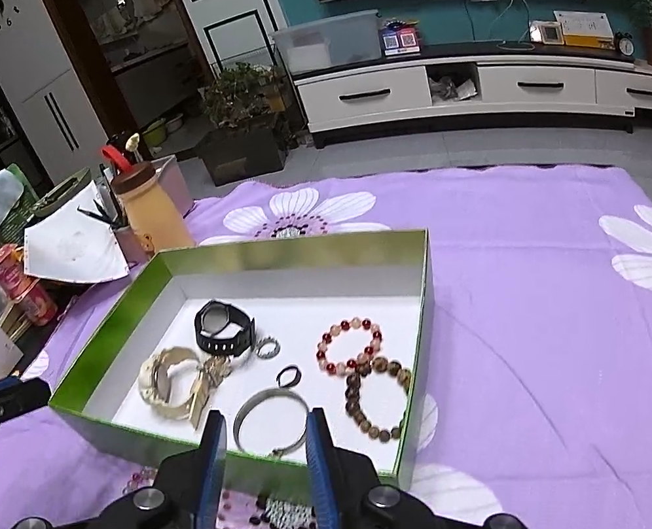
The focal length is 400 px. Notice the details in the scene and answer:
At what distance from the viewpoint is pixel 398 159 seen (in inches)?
66.74

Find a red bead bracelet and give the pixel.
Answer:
[350,344]

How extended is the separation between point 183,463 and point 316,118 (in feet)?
6.364

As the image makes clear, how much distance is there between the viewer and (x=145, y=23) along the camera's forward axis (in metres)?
3.363

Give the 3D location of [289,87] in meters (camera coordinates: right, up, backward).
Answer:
(-0.162, 0.933, -1.972)

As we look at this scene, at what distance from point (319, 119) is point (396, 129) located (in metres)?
0.373

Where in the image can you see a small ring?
(288,376)

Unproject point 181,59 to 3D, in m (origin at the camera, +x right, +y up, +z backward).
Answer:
(-1.336, 2.092, -3.463)

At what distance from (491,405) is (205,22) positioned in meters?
2.291

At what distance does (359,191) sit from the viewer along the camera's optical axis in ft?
1.837

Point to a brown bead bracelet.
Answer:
(375,397)

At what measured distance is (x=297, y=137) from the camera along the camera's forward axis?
6.786 ft

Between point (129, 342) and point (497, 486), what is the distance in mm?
342

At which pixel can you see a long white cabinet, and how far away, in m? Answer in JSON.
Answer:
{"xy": [490, 89], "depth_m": 1.623}

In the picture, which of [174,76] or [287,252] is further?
[174,76]

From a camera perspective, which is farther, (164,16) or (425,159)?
(164,16)

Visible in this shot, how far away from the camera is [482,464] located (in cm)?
22.6

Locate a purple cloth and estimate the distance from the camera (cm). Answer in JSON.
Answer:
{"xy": [568, 405], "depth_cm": 24.1}

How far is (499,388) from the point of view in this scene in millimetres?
269

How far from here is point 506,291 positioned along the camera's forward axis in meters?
0.345

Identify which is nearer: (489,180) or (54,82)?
(489,180)

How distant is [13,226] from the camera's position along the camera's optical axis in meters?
0.576

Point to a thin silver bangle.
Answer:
(267, 420)
